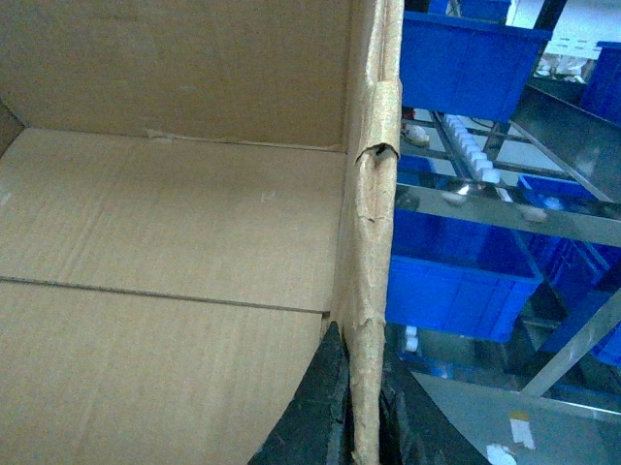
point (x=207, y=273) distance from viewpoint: 10.8 inches
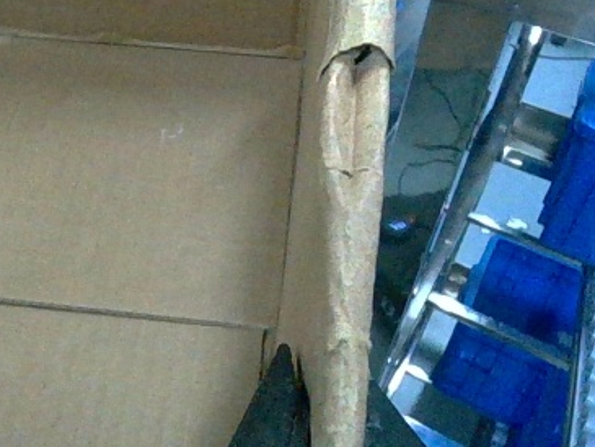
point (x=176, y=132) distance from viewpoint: 12.1 inches
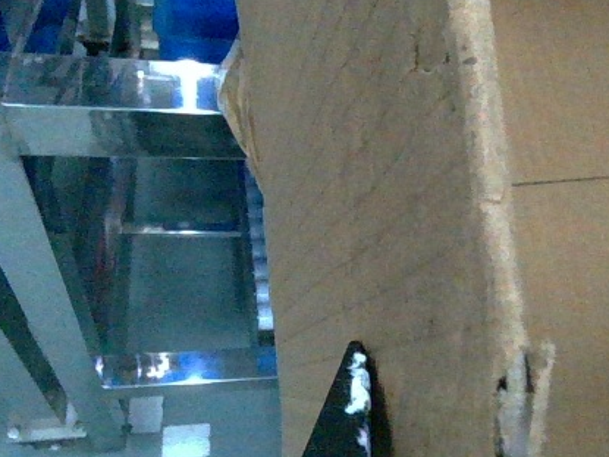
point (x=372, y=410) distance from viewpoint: 3.6 inches
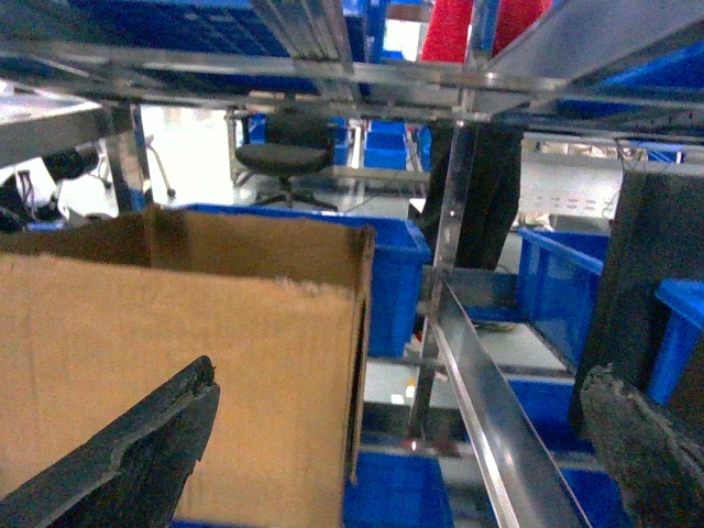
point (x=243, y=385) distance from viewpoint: 11.6 inches
